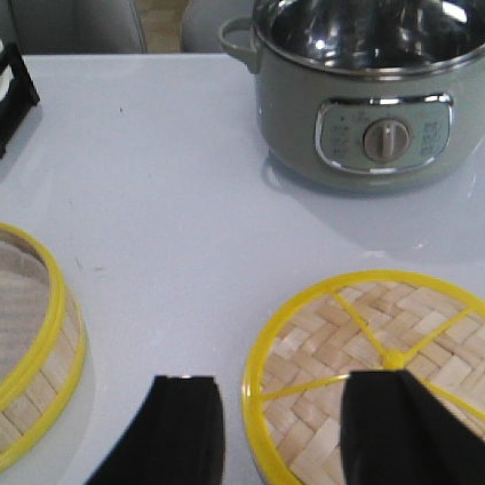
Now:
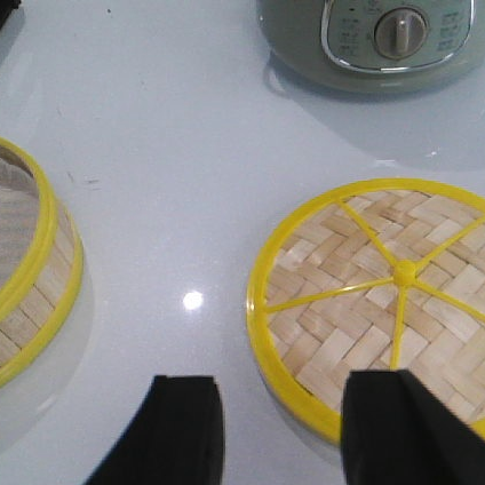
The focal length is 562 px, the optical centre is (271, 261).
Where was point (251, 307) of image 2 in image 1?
[247, 394]
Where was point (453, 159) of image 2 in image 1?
[439, 252]
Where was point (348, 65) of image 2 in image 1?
[339, 166]
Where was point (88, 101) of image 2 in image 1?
[98, 192]
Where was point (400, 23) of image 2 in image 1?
[386, 131]
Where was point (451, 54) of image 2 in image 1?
[432, 158]
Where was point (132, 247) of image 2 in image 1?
[133, 333]
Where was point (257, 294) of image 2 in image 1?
[253, 381]
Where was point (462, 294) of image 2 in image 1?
[448, 385]
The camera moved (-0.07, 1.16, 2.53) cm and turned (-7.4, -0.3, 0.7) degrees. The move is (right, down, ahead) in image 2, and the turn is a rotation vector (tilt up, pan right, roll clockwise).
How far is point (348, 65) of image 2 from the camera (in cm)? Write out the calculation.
In image 1: (339, 166)
Lens distortion: small
Without the rotation = (339, 166) rotated by (7.4, 0.3, -0.7) degrees = (343, 88)
Shift in y = 88 − 65 = 23 px
Pixels from centre = 88 − 261 = -173 px
Depth = (focal length × move down − pixels from centre × move ahead) / shift = (562 × 1.16 − (-173) × 2.53) / 23 = (651.92 − (-437.69)) / 23 = 1089.61 / 23 = 47.4 cm
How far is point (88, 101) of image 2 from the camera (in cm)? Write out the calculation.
In image 1: (98, 192)
Lens distortion: small
Without the rotation = (98, 192) rotated by (7.4, 0.3, -0.7) degrees = (96, 119)
Shift in y = 119 − 101 = 18 px
Pixels from centre = 119 − 261 = -142 px
Depth = (focal length × move down − pixels from centre × move ahead) / shift = (562 × 1.16 − (-142) × 2.53) / 18 = (651.92 − (-359.26)) / 18 = 1011.18 / 18 = 56.2 cm
